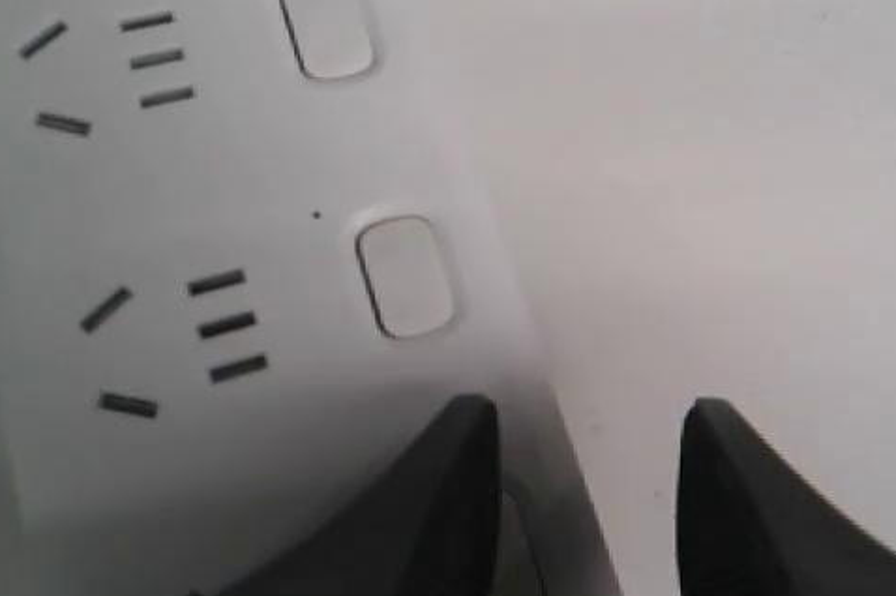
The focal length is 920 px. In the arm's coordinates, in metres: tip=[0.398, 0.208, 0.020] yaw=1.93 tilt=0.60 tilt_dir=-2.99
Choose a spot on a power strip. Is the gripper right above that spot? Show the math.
Power strip: at (248, 276)
Where the gripper would land: (583, 512)
Gap right in the image ≈ -0.045 m
Gap up in the image ≈ 0.031 m
Image right, in the arm's axes = (cos(yaw), sin(yaw)) = (cos(1.93), sin(1.93)) = (-0.352, 0.936)
Image up, in the arm's axes = (-sin(yaw), cos(yaw)) = (-0.936, -0.352)
Move = gap right × image right + gap up × image up = -0.045 × (-0.352, 0.936) + 0.031 × (-0.936, -0.352) = (-0.013, -0.053) m
Goal = tip + move = (0.398, 0.208) + (-0.013, -0.053) = (0.385, 0.155) m
Length of the move = √((-0.013)² + (-0.053)²) = 0.055 m
Lined up (within 0.02 m)? 0.055 ≥ 0.02, so no
